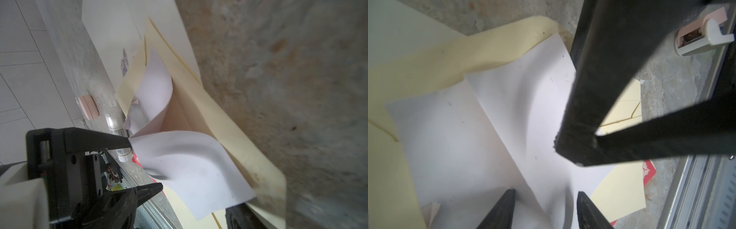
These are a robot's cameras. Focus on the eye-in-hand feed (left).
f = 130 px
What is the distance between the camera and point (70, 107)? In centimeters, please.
It's 60.1 centimeters away.

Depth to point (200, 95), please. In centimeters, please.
Maybe 8.5 centimeters.

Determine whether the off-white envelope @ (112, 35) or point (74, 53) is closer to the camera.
The off-white envelope @ (112, 35), it seems.

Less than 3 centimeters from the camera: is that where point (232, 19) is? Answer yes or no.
no

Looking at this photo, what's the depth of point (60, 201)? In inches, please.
The camera is 3.9 inches from point (60, 201).

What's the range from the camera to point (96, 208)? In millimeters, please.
Looks like 129 millimeters.

